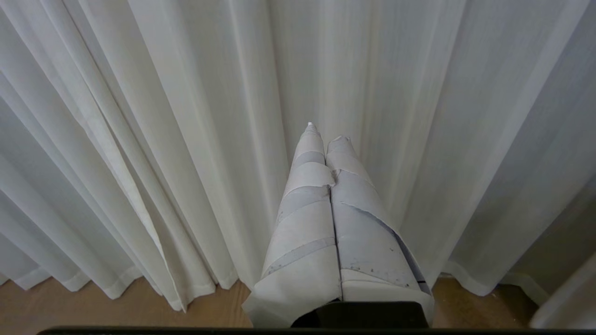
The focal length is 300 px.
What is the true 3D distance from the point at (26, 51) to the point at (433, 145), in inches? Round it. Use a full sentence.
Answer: Measured point to point, the point at (26, 51) and the point at (433, 145) are 34 inches apart.
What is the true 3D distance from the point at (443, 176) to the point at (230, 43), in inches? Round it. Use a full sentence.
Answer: Measured point to point, the point at (443, 176) and the point at (230, 43) are 24 inches apart.
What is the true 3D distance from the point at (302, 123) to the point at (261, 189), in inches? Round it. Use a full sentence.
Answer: Measured point to point, the point at (302, 123) and the point at (261, 189) are 9 inches apart.
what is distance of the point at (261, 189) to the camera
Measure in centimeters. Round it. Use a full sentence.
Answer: The point at (261, 189) sits 85 centimeters from the camera.
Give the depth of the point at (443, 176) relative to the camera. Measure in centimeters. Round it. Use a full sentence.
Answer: The point at (443, 176) lies at roughly 80 centimeters from the camera.
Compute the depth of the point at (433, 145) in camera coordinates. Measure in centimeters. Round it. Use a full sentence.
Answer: The estimated depth of the point at (433, 145) from the camera is 72 centimeters.
